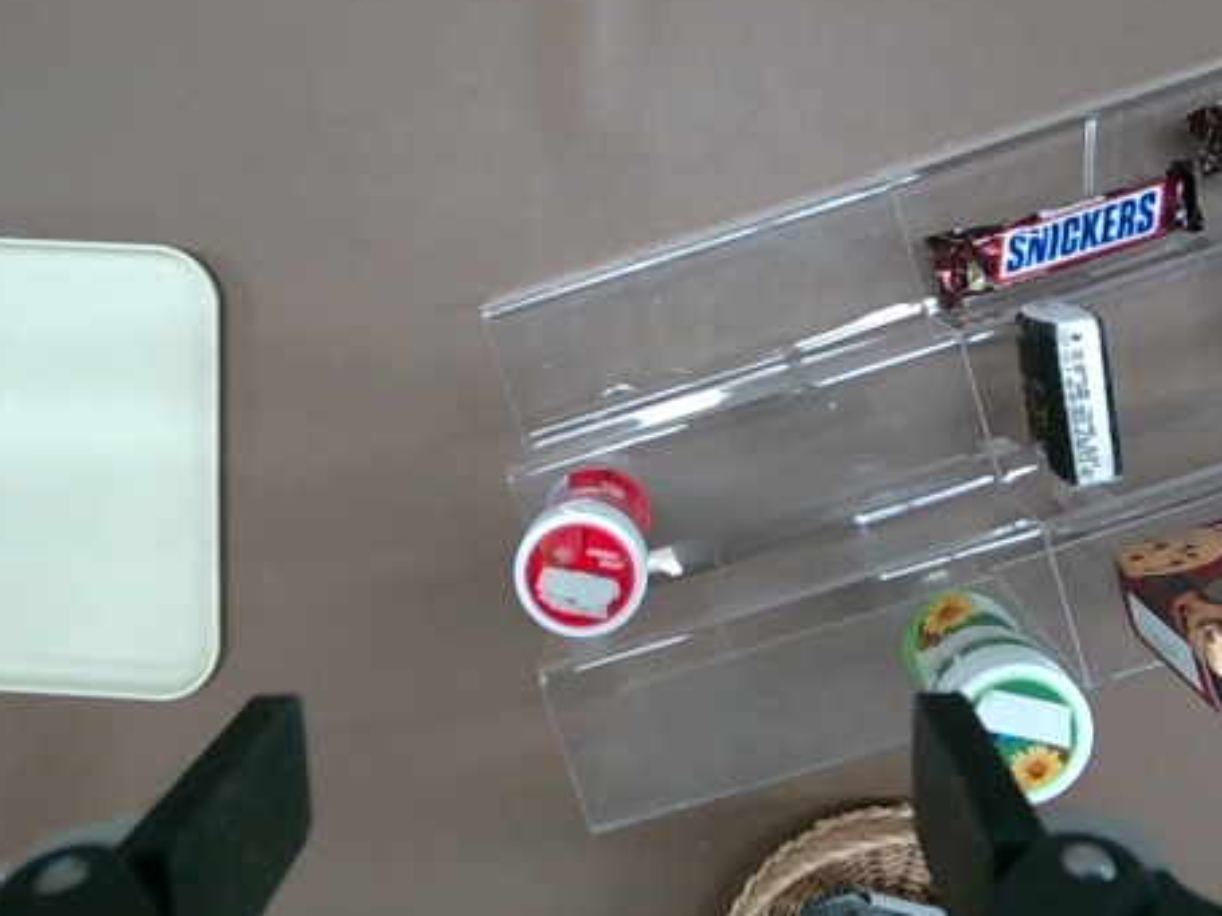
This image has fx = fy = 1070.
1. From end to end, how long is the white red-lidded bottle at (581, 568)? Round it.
~7 centimeters
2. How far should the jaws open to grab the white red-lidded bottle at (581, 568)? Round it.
~5 centimeters
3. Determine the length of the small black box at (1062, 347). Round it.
~8 centimeters
